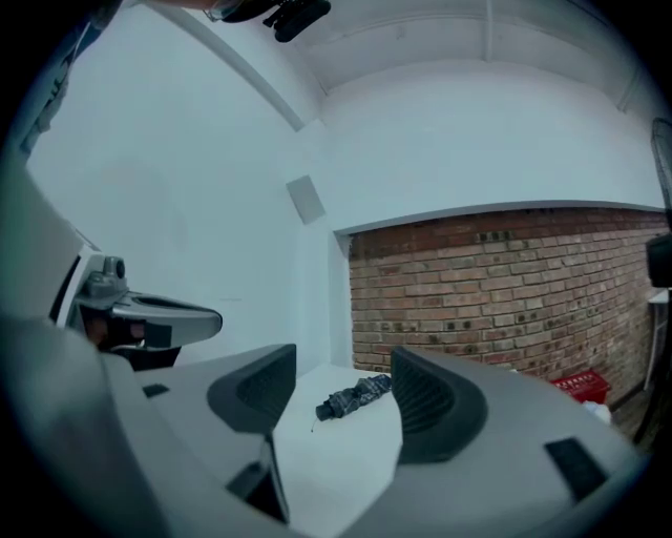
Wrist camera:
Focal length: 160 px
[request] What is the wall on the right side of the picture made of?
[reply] Bricks
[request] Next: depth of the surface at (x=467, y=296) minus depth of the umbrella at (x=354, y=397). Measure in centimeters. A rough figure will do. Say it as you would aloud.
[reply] twenty-eight centimetres
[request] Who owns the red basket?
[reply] Can't tell from the photo
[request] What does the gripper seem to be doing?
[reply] Reaching for a folded umbrella
